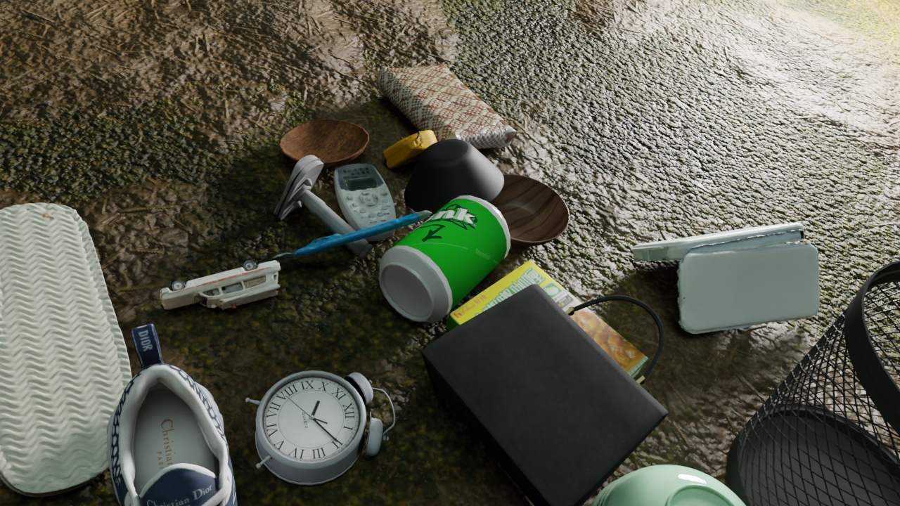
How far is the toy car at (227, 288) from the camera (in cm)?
63.1
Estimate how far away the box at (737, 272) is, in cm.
77.9
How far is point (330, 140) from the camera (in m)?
0.80
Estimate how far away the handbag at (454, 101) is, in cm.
90.2
